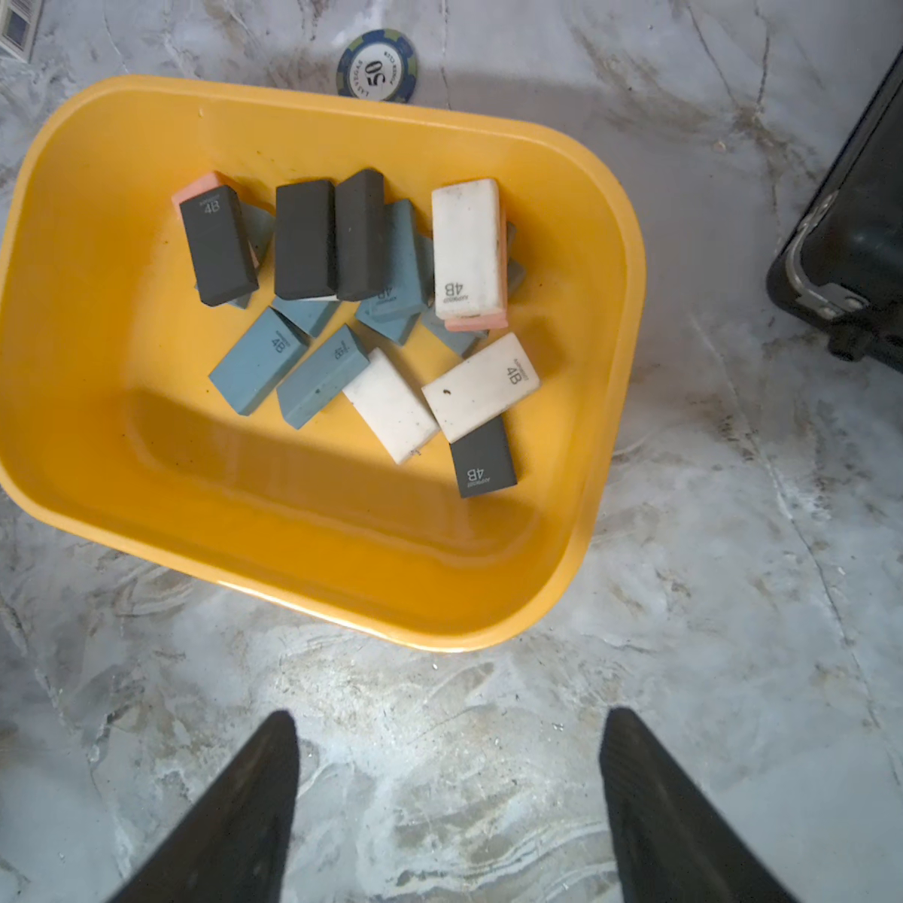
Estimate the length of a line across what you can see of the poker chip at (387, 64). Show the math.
True span ≈ 3.9 cm
Edge pixels: (339, 61), (417, 67)
Apparent span = √((417 - 339)² + (67 - 61)²) = 78 px
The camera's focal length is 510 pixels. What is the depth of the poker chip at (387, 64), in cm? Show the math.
Distance = focal length · true span / apparent span = 510 · 3.9 / 78 = 25.5 cm
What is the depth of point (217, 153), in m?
0.219
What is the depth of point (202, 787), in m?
0.253
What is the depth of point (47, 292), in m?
0.217
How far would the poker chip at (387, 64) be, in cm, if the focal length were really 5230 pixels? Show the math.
Distance = focal length · true span / apparent span = 5230 · 3.9 / 78 = 261.5 cm
